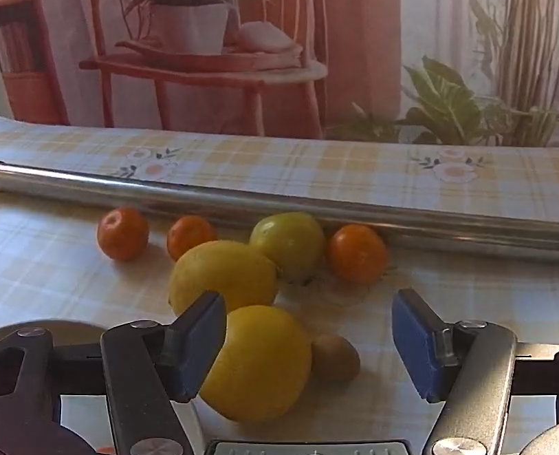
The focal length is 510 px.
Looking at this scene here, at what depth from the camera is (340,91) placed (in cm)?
74.4

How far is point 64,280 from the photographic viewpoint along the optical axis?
351mm

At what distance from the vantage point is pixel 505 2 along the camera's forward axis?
563 millimetres

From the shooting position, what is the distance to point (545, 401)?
0.707 ft

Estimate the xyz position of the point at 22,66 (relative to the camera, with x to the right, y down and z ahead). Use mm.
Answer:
(-533, -316, 922)

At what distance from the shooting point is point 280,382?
22.7 centimetres

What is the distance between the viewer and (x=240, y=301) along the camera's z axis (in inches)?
10.74

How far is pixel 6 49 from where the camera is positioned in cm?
91.3

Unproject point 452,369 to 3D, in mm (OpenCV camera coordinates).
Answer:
(30, 26, 86)

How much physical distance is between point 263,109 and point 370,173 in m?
0.41

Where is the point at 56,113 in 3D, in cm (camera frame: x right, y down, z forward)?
(-45.6, -22.1, 95.8)

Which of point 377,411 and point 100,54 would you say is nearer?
point 377,411

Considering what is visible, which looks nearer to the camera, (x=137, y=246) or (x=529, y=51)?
(x=137, y=246)

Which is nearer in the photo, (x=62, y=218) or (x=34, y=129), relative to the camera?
(x=62, y=218)

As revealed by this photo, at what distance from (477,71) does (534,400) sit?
1.752 feet

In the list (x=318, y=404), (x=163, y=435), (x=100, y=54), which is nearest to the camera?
(x=163, y=435)

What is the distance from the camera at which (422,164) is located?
1.407 feet

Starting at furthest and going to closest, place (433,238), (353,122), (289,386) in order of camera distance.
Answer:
(353,122)
(433,238)
(289,386)

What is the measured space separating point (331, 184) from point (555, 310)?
20.6cm

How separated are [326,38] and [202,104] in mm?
249

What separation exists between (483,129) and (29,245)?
59.4 cm

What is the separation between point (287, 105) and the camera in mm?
782

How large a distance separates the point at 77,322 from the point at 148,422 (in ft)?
0.77
